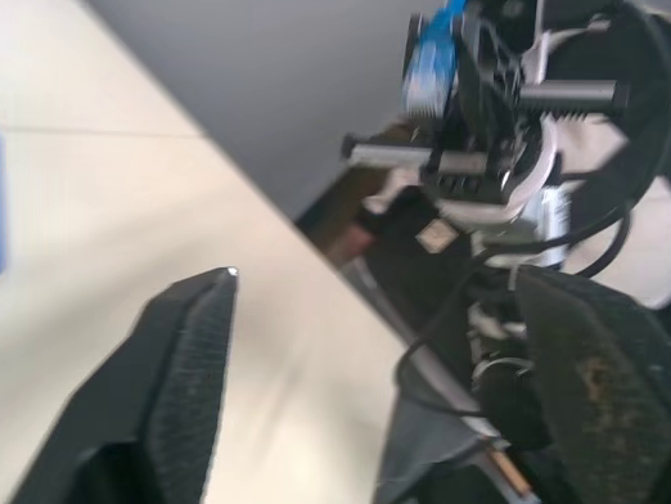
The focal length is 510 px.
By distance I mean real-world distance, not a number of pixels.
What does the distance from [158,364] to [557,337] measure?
0.064 m

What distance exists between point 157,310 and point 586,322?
0.066 metres

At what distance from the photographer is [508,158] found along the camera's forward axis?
20.1cm

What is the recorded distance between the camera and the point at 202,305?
0.082 meters

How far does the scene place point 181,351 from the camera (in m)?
0.070

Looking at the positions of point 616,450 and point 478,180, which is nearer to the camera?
point 616,450

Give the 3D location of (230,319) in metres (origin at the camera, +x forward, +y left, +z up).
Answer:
(0.100, 0.020, -0.013)

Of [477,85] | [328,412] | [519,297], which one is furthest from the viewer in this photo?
[328,412]

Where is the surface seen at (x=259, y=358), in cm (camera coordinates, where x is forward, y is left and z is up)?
(39.8, 6.0, -8.3)

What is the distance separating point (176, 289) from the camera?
8.9 cm

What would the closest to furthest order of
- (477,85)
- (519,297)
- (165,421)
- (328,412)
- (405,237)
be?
1. (165,421)
2. (519,297)
3. (477,85)
4. (328,412)
5. (405,237)

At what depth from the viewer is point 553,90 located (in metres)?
0.190

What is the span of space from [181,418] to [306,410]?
0.343 meters

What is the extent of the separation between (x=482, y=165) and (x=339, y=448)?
0.273 metres

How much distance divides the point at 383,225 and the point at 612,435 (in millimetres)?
780

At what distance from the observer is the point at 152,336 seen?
0.239ft

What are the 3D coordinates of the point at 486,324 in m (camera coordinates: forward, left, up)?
(0.374, -0.111, -0.053)

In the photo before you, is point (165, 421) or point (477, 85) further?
point (477, 85)

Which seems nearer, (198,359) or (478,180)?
(198,359)

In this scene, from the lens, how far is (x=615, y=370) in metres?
0.070

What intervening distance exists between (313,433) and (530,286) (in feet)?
1.036

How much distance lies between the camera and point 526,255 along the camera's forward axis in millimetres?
319

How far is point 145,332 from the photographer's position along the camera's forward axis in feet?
0.242
